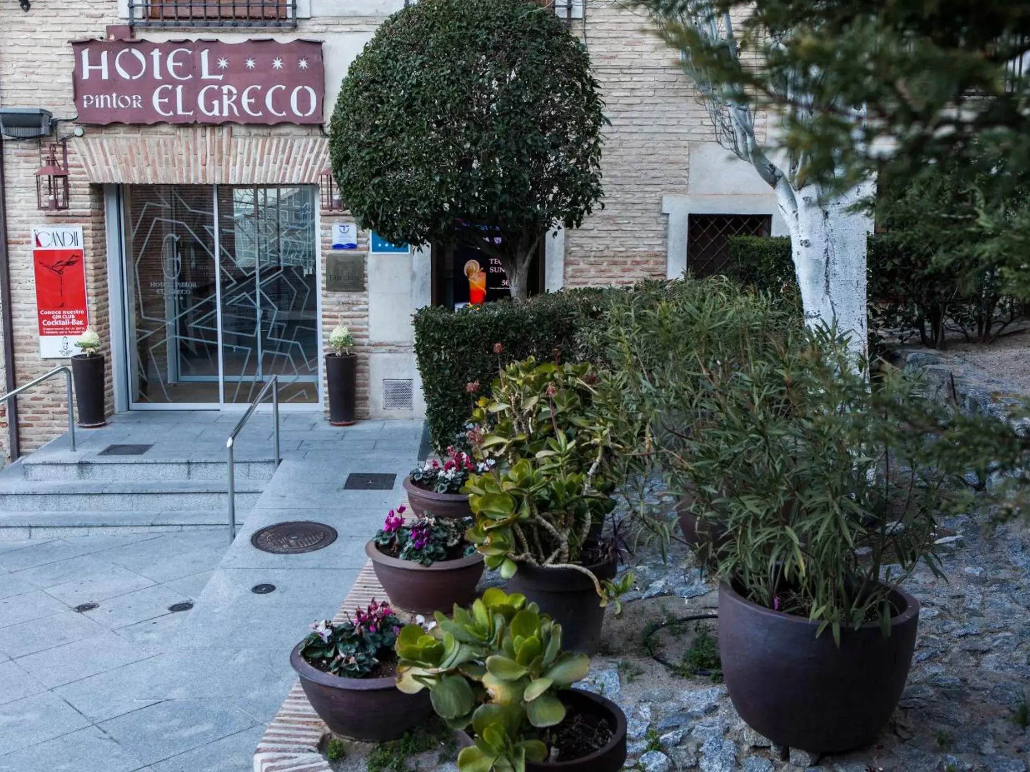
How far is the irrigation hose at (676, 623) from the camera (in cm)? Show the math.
Opposite edges: (645, 632), (721, 674)
Real size ≈ 40.5 cm
Size in pixels = √((721 − 645)² + (674 − 632)²) = 87 px
Focal length ≈ 1000 px
Distance from the camera = focal length × real size ÷ size in pixels = 1000 × 40.5 ÷ 87 = 465.5 cm
